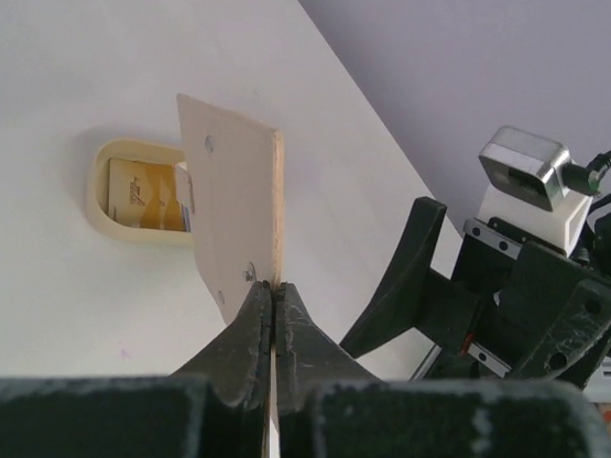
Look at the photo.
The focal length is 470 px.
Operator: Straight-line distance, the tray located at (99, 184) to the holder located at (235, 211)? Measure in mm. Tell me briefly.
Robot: Straight line: 367 millimetres.
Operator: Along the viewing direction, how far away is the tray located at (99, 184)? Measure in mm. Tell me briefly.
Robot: Roughly 473 millimetres from the viewpoint.
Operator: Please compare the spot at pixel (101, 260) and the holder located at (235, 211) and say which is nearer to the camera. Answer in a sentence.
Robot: The nearer one is the holder located at (235, 211).
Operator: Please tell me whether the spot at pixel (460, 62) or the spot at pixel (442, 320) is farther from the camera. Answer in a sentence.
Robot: The spot at pixel (460, 62) is the farther one.
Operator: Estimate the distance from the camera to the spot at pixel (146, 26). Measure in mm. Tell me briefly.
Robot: Roughly 599 millimetres from the viewpoint.
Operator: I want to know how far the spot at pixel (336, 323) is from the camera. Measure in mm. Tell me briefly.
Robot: Looks like 608 millimetres.
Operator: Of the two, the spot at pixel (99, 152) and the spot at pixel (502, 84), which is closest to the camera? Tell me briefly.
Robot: The spot at pixel (99, 152).
